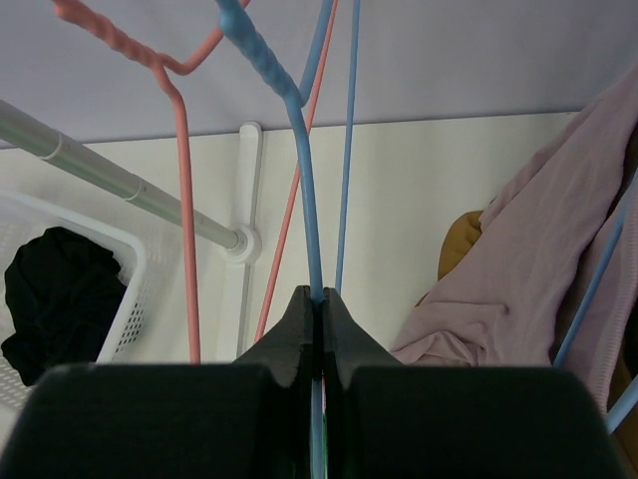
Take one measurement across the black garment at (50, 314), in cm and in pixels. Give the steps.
Real size: about 20.7 cm
Opposite edges: (23, 381), (83, 238)
Apparent size = sqrt((83 - 23)^2 + (381 - 238)^2) = 155 px
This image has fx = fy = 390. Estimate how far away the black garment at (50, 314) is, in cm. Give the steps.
Depth = focal length * real size / apparent size = 390 * 20.7 / 155 = 52.1 cm
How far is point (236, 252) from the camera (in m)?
0.534
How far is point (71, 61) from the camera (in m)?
0.458
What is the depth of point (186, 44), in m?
0.422
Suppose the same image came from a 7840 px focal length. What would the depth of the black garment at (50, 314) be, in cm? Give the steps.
Depth = focal length * real size / apparent size = 7840 * 20.7 / 155 = 1047.0 cm
